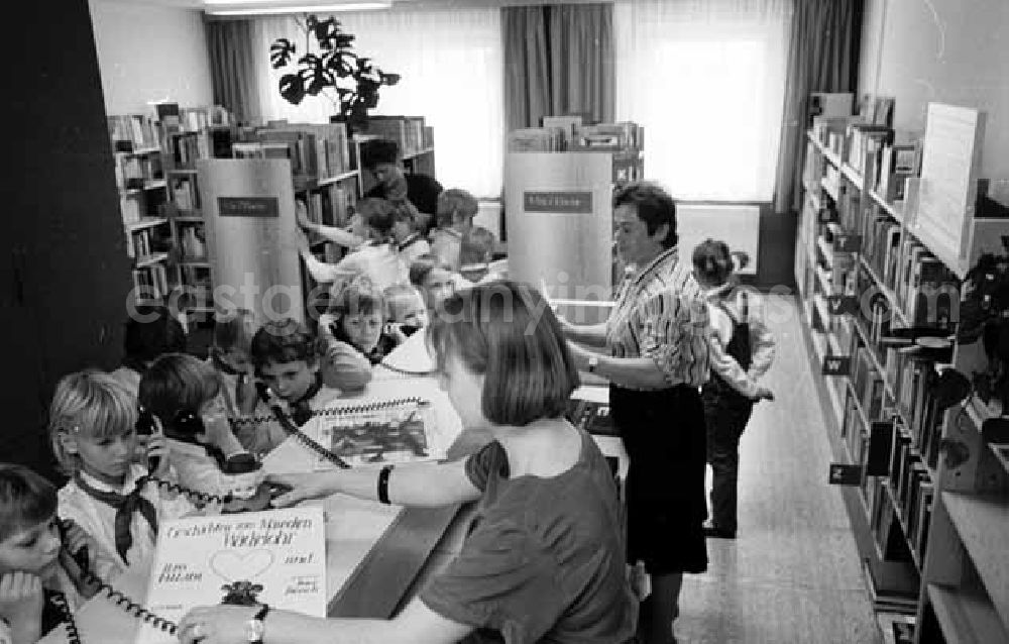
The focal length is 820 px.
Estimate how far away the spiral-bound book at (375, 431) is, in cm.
201.2
